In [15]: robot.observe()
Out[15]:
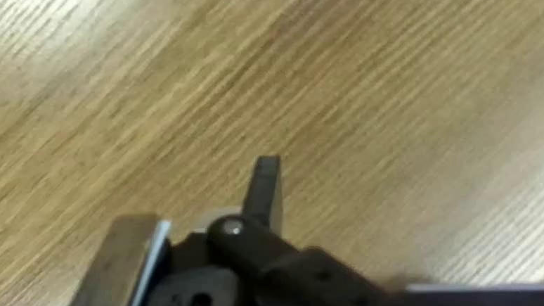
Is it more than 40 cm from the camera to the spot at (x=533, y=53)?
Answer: No.
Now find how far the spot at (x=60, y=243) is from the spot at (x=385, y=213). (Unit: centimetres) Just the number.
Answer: 15.1
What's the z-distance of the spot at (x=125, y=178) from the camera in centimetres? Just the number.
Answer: 24.4
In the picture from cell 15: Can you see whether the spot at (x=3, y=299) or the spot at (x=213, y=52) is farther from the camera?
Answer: spot at (x=3, y=299)
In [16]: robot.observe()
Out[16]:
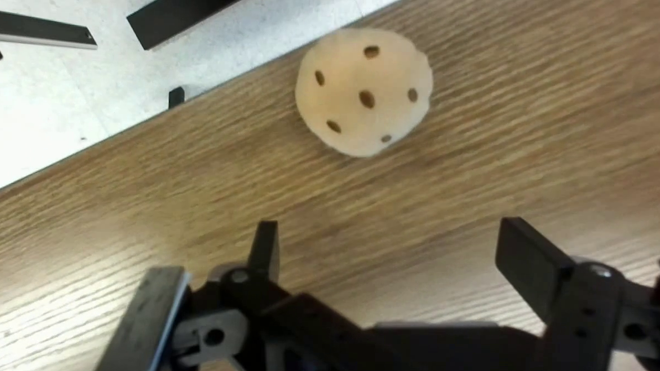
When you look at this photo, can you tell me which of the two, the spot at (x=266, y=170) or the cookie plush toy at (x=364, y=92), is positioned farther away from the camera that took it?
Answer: spot at (x=266, y=170)
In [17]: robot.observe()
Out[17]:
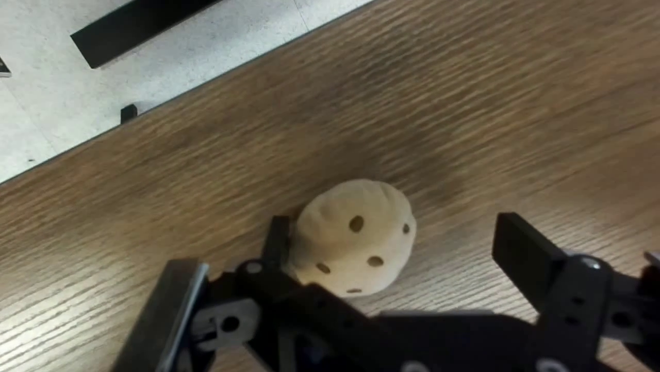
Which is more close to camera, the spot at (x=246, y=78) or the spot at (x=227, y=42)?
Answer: spot at (x=246, y=78)
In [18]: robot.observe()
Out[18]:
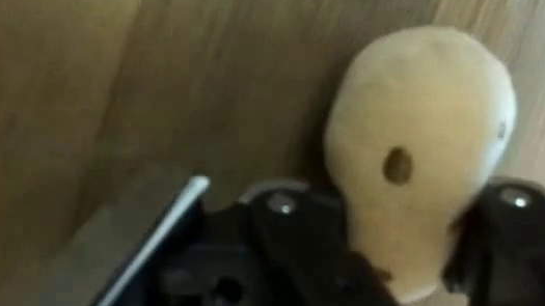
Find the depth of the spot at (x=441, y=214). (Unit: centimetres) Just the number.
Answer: 13.9
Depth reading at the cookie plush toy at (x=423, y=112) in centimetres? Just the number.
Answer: 13.8
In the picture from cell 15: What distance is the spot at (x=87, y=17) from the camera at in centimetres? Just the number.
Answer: 21.9
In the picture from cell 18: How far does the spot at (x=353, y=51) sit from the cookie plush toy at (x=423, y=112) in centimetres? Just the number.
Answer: 2.7
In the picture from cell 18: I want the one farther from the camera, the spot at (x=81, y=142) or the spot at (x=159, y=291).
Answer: spot at (x=81, y=142)
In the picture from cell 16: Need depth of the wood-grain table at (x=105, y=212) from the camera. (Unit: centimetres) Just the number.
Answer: 21.9
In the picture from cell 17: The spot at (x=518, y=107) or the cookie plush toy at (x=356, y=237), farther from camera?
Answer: spot at (x=518, y=107)
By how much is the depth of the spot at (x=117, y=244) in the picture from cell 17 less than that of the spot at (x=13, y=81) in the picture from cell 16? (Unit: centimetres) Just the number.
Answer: 76.3
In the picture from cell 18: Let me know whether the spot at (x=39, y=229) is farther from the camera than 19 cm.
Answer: No.
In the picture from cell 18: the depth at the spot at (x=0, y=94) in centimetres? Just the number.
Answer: 12.1
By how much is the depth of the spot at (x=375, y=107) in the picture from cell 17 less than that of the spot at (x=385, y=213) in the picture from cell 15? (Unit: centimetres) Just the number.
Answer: 7.6
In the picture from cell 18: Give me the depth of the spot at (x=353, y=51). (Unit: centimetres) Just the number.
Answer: 15.9
